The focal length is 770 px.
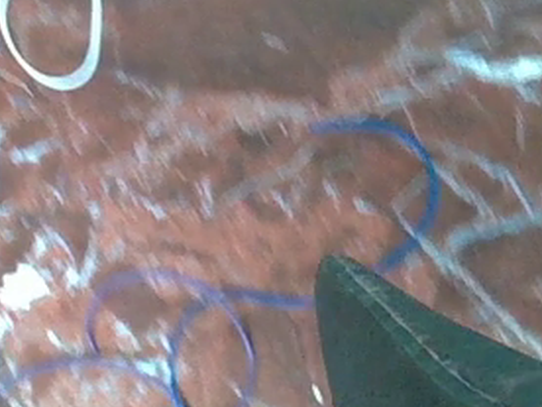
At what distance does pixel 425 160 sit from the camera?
300mm

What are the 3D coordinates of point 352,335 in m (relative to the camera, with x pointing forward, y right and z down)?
(0.125, 0.012, 0.021)

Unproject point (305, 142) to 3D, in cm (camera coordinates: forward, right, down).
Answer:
(30.4, 1.2, -2.4)

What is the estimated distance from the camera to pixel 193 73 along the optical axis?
1.017ft

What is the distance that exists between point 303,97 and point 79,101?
9.2 centimetres

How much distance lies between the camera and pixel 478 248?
296 mm

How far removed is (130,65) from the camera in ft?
1.024

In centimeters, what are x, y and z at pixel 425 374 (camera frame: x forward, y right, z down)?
(9.3, 1.7, 2.0)

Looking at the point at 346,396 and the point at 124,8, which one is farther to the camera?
the point at 124,8

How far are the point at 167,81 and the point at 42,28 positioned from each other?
0.200 ft

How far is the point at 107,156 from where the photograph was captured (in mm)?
310

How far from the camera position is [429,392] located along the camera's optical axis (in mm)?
92

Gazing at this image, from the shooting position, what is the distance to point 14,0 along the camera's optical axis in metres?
0.319

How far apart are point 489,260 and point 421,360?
209 millimetres

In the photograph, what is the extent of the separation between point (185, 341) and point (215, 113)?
9.1 centimetres

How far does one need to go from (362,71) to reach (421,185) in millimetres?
49

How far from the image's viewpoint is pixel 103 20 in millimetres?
314

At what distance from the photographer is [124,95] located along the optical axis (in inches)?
12.27

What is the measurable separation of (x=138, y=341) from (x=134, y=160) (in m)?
0.072

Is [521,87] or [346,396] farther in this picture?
[521,87]

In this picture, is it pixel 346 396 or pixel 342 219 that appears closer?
pixel 346 396
